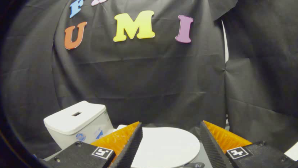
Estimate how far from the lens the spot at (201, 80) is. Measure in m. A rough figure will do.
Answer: ~1.06 m.
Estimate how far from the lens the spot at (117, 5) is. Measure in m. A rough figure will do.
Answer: ~0.95 m.
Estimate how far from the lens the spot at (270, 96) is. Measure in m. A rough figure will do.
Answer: ~0.39 m.
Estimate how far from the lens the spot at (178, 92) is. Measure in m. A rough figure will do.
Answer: ~1.15 m.
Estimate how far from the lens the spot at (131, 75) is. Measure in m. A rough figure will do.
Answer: ~1.14 m.
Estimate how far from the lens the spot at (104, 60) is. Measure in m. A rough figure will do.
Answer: ~1.12 m.
